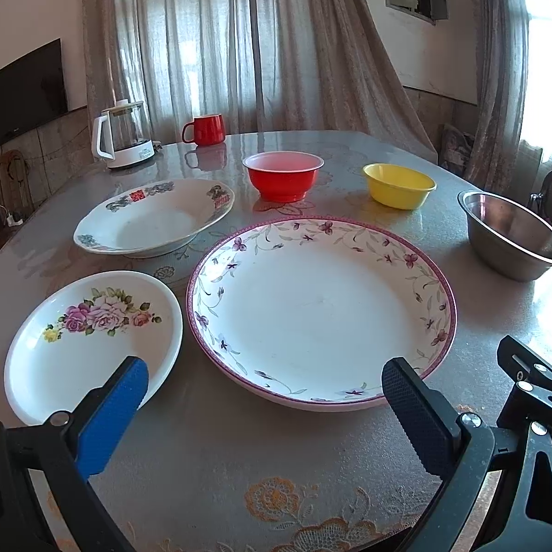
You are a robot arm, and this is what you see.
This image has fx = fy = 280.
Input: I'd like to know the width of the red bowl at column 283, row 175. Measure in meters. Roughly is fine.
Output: 0.09 m
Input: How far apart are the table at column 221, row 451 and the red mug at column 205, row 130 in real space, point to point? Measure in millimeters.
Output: 753 mm
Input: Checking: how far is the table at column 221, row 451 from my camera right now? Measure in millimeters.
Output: 133 mm
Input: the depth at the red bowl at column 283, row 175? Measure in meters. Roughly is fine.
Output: 0.33 m
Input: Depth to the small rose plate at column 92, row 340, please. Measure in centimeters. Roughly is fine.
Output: 19 cm
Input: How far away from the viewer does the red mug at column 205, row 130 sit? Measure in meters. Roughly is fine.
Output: 0.69 m
